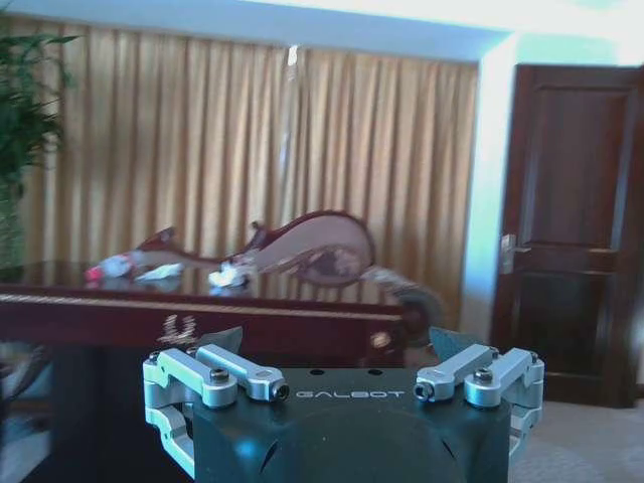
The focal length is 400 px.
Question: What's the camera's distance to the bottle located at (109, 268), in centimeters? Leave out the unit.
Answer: 115.4

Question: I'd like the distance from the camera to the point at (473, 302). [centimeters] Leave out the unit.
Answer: 274.2

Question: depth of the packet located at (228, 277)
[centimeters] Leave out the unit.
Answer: 113.5

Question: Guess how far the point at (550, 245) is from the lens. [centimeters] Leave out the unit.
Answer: 233.9

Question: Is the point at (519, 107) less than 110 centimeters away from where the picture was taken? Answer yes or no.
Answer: no

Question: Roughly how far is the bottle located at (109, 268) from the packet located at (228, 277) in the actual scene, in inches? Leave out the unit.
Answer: 14.2

